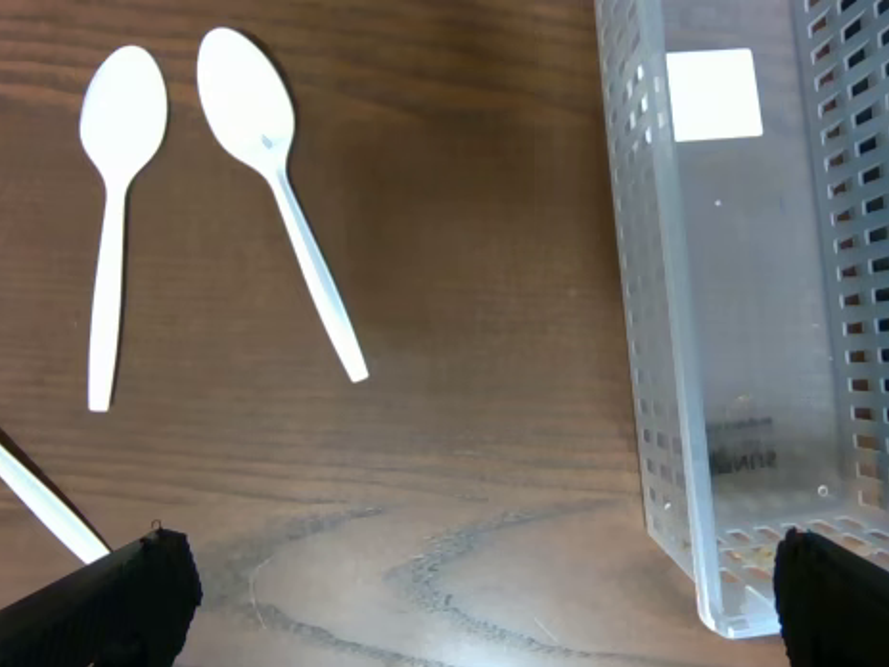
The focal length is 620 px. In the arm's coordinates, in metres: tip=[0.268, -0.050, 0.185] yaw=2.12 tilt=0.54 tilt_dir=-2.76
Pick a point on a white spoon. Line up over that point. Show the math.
White spoon: pixel (246, 98)
Where the gripper would land: (433, 449)
Gap right in the picture ≈ -0.089 m
Gap up in the picture ≈ 0.163 m
Picture right, in the arm's axes = (cos(yaw), sin(yaw)) = (cos(2.12), sin(2.12)) = (-0.522, 0.853)
Picture up, in the arm's axes = (-sin(yaw), cos(yaw)) = (-0.853, -0.522)
Move = gap right · picture right + gap up · picture up = -0.089 · (-0.522, 0.853) + 0.163 · (-0.853, -0.522) = (-0.093, -0.161) m
Target = tip + move = (0.268, -0.050) + (-0.093, -0.161) = (0.175, -0.211) m
Length of the move = √((-0.093)² + (-0.161)²) = 0.186 m
Lined up to begin with (within 0.02 m)? 0.186 ≥ 0.02, so no
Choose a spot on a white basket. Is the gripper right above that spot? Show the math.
White basket: pixel (832, 372)
Where the gripper would land: (433, 449)
Gap right in the picture ≈ 0.199 m
Gap up in the picture ≈ 0.038 m
Picture right, in the arm's axes = (cos(yaw), sin(yaw)) = (cos(2.12), sin(2.12)) = (-0.522, 0.853)
Picture up, in the arm's axes = (-sin(yaw), cos(yaw)) = (-0.853, -0.522)
Move = gap right · picture right + gap up · picture up = 0.199 · (-0.522, 0.853) + 0.038 · (-0.853, -0.522) = (-0.136, 0.150) m
Target = tip + move = (0.268, -0.050) + (-0.136, 0.150) = (0.132, 0.100) m
Length of the move = √((-0.136)² + 0.150²) = 0.202 m
Lined up (within 0.02 m)? 0.202 ≥ 0.02, so no
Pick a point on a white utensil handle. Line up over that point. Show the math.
White utensil handle: pixel (322, 288)
Where the gripper would land: (433, 449)
Gap right in the picture ≈ -0.052 m
Gap up in the picture ≈ 0.075 m
Picture right, in the arm's axes = (cos(yaw), sin(yaw)) = (cos(2.12), sin(2.12)) = (-0.522, 0.853)
Picture up, in the arm's axes = (-sin(yaw), cos(yaw)) = (-0.853, -0.522)
Move = gap right · picture right + gap up · picture up = -0.052 · (-0.522, 0.853) + 0.075 · (-0.853, -0.522) = (-0.037, -0.084) m
Target = tip + move = (0.268, -0.050) + (-0.037, -0.084) = (0.231, -0.134) m
Length of the move = √((-0.037)² + (-0.084)²) = 0.092 m
Lined up to begin with (within 0.02 m)? 0.092 ≥ 0.02, so no
